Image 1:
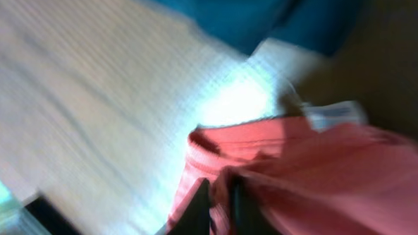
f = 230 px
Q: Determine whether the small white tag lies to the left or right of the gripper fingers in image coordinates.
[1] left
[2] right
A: [2]
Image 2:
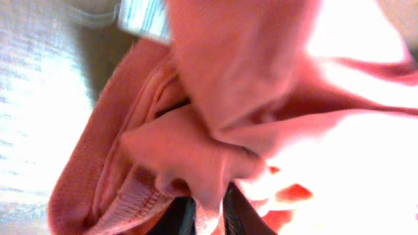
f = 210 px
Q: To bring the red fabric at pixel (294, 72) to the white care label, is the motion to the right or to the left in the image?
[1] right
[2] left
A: [2]
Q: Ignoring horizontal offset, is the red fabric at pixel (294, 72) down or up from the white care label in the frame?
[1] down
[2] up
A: [1]
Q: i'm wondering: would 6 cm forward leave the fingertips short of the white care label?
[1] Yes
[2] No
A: [2]
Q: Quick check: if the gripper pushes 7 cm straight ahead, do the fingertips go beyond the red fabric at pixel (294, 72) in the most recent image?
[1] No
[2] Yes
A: [2]
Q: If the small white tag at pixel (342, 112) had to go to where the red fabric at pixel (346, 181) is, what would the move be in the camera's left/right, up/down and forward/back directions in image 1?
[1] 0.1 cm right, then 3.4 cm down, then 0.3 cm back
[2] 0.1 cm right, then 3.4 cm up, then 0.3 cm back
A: [1]
